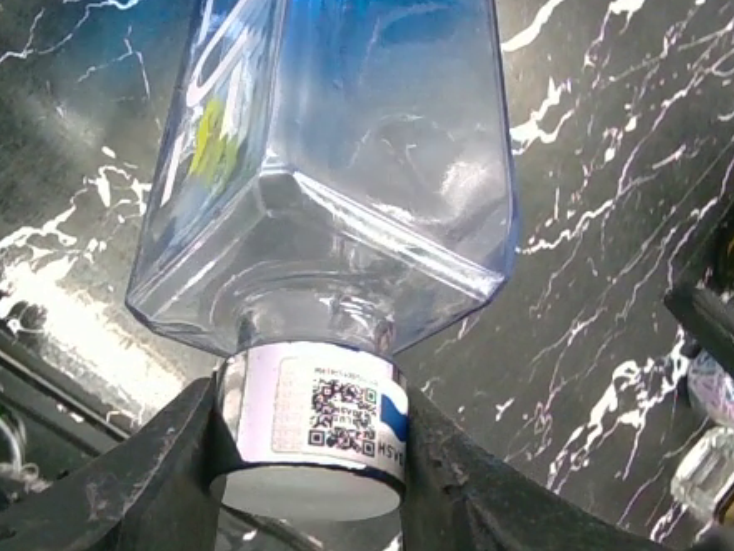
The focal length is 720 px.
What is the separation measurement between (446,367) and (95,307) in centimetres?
20.0

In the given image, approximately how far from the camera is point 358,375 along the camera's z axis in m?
0.118

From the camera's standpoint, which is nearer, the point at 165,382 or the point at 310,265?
the point at 310,265

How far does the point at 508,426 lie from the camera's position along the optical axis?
1.487 feet

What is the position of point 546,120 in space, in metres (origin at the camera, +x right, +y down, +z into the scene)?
(0.098, -0.085, 0.405)

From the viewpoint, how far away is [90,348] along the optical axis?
32.3 centimetres

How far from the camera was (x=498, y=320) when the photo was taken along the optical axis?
42.6 cm

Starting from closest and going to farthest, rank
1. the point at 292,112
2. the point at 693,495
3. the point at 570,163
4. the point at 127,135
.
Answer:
the point at 292,112 < the point at 127,135 < the point at 570,163 < the point at 693,495

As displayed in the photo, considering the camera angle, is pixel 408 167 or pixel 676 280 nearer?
pixel 408 167

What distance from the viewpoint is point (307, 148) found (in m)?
0.123

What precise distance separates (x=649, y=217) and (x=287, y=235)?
0.385 meters

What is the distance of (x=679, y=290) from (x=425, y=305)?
0.317 feet

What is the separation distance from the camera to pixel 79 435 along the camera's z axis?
332mm

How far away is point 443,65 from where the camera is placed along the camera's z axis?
0.152 m

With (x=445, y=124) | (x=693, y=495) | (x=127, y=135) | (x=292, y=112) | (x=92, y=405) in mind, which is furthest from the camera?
(x=693, y=495)

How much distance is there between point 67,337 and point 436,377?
20.4cm

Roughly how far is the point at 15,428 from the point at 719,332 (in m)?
0.275

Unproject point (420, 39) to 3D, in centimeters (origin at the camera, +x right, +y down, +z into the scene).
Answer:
(1.1, -4.9, 15.2)

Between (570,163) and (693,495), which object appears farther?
(693,495)

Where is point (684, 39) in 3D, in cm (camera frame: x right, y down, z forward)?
(18.5, -13.8, 43.4)

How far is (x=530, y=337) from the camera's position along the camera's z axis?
0.441 m

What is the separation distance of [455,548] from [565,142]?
0.406m

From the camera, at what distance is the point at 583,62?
405mm
